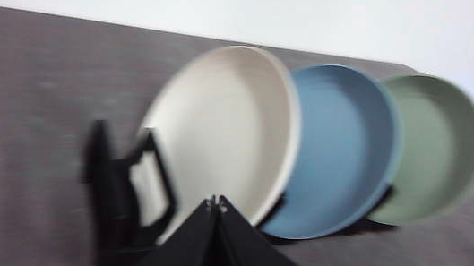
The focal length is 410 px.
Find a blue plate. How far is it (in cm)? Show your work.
Pixel: (350, 147)
Edges: (322, 235), (355, 70)
Size in pixels = sqrt((355 - 322)^2 + (235 - 70)^2) = 168 px
Actual size ≈ 18.1 cm
Depth = focal length * actual size / size in pixels = 410 * 18.1 / 168 = 44.2 cm
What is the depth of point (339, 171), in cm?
43.4
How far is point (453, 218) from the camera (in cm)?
63.1
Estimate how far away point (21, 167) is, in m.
0.43
